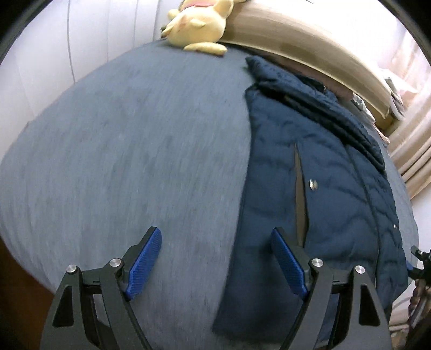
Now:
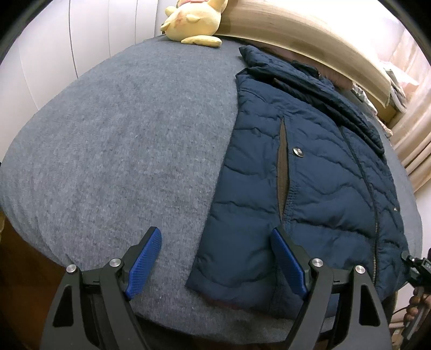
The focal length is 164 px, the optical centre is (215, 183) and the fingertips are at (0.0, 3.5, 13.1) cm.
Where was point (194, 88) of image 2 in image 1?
[203, 105]
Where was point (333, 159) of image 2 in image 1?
[342, 187]
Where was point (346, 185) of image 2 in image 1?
[354, 215]
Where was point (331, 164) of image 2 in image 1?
[341, 193]
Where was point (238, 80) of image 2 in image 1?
[249, 98]
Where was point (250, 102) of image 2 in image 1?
[263, 126]
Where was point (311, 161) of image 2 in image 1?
[324, 193]
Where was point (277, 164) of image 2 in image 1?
[295, 200]
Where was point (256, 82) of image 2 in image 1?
[266, 100]
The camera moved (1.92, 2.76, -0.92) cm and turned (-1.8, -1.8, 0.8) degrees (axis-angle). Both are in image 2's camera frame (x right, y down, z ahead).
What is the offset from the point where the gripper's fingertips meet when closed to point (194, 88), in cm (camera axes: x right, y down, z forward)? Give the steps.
Same point in image 1: (203, 105)
Lens distortion: too large to triangulate
Depth ≈ 21.3 cm
Right of the camera ≈ -3.0 cm
Down from the camera ≈ -14.1 cm
From the fingertips = (right, down, depth) - fingertips = (-3.0, -14.1, 21.3) - (0.0, 3.5, 13.1) = (-3.0, -17.6, 8.2) cm
Between the fingers? no
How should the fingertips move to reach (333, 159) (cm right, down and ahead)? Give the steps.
Same point in image 1: (342, 187)
Lens distortion: too large to triangulate
Depth ≈ 16.5 cm
Right of the camera ≈ 14.7 cm
Down from the camera ≈ -2.9 cm
From the fingertips = (right, down, depth) - fingertips = (14.7, -2.9, 16.5) - (0.0, 3.5, 13.1) = (14.7, -6.4, 3.4) cm
Between the fingers? no
